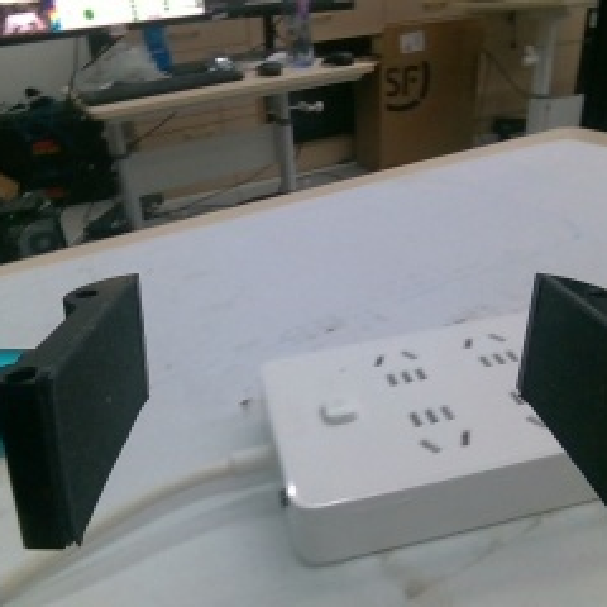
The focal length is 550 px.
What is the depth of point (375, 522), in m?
0.18
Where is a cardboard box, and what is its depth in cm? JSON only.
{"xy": [418, 94], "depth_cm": 256.6}
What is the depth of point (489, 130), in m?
2.84
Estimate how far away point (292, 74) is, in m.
1.53
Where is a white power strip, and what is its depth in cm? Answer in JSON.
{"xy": [421, 459], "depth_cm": 19.2}
